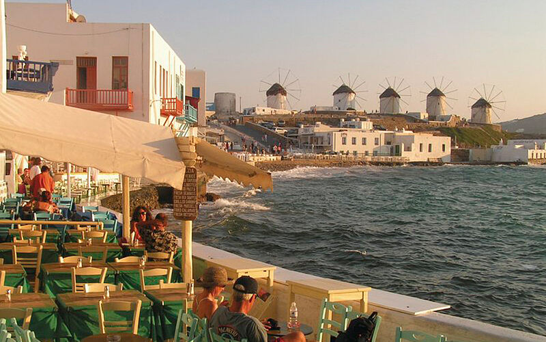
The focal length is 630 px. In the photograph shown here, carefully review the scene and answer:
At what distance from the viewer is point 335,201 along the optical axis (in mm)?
45812

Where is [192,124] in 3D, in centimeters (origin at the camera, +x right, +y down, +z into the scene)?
(-595, -344, 4631)

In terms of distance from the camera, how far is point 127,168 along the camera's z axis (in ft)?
20.5

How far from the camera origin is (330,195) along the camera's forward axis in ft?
168

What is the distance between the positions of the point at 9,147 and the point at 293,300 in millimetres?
3275

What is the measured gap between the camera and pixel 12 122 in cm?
608

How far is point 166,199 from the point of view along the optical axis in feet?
102

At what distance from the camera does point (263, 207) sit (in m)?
38.0

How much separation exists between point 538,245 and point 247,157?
156 feet

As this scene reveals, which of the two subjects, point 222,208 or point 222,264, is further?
point 222,208

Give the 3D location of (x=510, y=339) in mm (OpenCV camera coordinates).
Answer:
(2030, 1436, 5371)

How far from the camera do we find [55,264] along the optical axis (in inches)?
283

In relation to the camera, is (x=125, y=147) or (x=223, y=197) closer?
(x=125, y=147)

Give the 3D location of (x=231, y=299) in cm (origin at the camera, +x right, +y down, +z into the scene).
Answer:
(-37, 113, 552)

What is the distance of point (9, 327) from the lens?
15.5 feet

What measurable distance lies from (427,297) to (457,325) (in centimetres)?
1156

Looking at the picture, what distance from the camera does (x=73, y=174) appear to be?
2484cm

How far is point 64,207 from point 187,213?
27.6ft

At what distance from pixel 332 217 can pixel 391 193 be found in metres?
21.3

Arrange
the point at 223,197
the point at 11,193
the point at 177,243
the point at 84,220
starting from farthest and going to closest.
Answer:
the point at 223,197
the point at 11,193
the point at 84,220
the point at 177,243

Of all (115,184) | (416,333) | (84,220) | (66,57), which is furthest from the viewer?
(66,57)

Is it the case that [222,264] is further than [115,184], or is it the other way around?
[115,184]

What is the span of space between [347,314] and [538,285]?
624 inches
